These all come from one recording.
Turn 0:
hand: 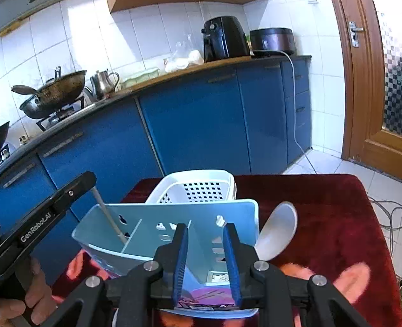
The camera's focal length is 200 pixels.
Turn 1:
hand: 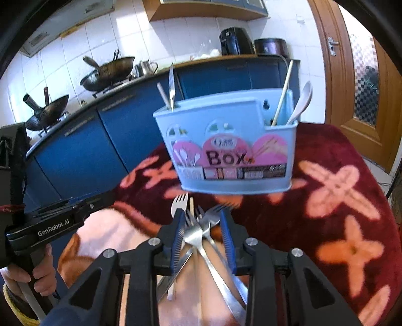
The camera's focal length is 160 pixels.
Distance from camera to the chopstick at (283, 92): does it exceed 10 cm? Yes
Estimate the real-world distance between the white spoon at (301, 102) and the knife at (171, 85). 21 cm
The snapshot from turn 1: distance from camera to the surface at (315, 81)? 93 cm
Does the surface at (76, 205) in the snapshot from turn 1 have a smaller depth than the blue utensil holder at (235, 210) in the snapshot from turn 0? Yes
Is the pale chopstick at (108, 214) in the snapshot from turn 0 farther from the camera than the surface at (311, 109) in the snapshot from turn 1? No
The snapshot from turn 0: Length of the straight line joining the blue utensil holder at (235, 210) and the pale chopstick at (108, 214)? 15 cm
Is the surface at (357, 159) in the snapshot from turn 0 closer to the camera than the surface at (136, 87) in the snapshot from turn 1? No
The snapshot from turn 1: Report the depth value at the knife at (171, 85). 24 cm
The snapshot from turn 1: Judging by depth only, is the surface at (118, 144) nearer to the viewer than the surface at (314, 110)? Yes
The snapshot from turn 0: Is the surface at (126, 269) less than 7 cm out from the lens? No
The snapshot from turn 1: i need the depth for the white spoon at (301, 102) 15 cm
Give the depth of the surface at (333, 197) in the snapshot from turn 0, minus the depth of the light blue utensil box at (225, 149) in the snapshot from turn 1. 11 cm
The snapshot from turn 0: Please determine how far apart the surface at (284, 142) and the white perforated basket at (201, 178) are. 105 cm
